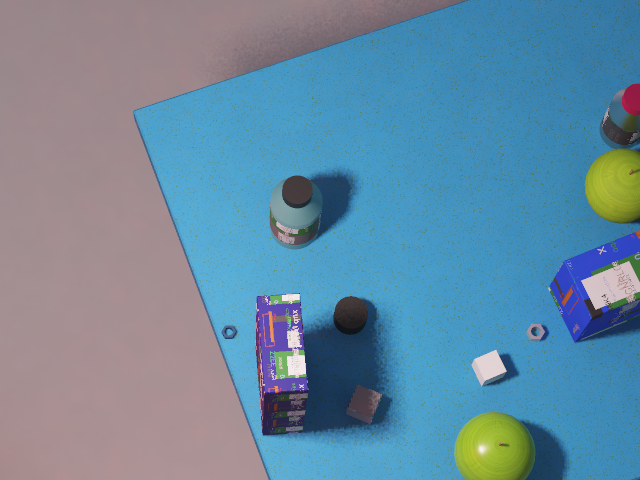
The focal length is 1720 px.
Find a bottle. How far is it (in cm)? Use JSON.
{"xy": [295, 212], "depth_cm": 170.0}
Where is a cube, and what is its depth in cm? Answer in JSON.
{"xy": [363, 404], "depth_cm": 170.6}
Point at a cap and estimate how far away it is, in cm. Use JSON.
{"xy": [350, 315], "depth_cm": 173.8}
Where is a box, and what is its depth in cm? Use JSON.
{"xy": [281, 363], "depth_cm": 155.4}
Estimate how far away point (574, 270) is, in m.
1.688
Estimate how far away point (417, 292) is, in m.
1.774
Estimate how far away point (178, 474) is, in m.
2.566
